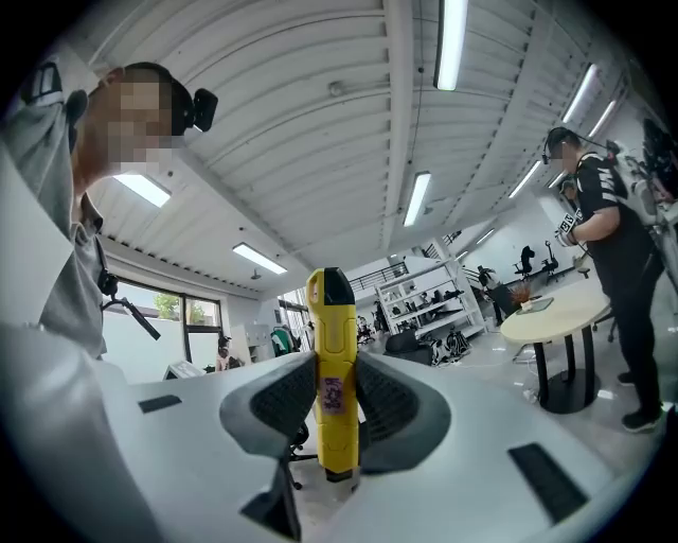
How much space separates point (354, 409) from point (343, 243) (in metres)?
3.457

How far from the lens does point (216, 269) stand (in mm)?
2760

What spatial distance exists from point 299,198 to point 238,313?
3.181m

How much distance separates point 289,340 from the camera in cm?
467.6

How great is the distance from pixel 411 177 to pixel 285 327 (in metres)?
5.116

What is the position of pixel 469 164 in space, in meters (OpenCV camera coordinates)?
(2.264, -1.938, 1.978)

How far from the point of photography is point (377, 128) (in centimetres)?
132.0

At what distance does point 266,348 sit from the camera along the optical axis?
3269mm

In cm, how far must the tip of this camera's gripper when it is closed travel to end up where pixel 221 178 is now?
201.7

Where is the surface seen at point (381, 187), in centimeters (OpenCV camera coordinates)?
(65.2, -134.5, 217.5)

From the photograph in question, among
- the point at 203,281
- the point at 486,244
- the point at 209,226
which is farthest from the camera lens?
the point at 486,244

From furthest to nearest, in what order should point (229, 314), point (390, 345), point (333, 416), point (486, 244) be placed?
point (486, 244), point (229, 314), point (390, 345), point (333, 416)

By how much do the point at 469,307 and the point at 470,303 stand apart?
3.63 inches

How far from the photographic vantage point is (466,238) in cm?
491.2

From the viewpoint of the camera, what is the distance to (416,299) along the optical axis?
20.230 feet

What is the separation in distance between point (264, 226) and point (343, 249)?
201.6 cm

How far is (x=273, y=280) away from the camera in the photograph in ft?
13.522

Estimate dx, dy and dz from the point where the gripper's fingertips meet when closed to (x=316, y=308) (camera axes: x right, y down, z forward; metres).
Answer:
(-0.008, -0.032, 0.001)

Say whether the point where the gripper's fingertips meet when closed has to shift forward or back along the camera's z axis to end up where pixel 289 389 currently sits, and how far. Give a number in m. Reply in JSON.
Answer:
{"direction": "back", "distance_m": 0.027}

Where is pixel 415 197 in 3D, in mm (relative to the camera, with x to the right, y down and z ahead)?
(1092, -1123, 2008)

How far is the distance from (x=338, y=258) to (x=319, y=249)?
2.642ft

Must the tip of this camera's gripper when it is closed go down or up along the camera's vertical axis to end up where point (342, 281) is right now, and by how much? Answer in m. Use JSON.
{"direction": "up", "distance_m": 0.050}

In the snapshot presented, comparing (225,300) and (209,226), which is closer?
(209,226)

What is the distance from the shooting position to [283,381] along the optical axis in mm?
76

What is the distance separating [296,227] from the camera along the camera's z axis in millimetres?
2481

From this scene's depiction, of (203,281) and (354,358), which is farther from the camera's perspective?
(203,281)

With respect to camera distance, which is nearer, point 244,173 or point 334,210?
point 244,173
